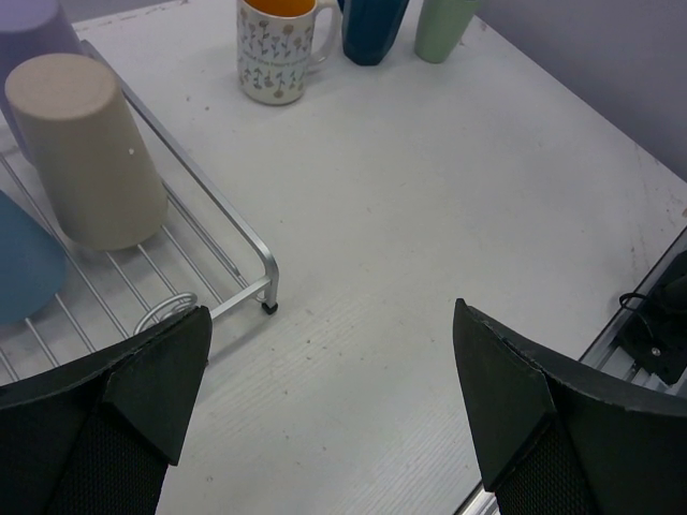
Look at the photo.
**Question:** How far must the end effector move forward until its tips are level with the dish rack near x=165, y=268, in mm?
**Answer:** 176

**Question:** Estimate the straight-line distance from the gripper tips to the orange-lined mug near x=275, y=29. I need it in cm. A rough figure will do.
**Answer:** 39

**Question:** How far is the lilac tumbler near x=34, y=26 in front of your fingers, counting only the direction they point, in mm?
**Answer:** 216

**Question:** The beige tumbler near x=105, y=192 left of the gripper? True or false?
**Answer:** True

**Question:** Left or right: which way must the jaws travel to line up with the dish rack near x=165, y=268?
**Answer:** left

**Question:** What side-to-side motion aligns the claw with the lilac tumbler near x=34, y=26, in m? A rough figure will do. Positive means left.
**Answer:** +0.20

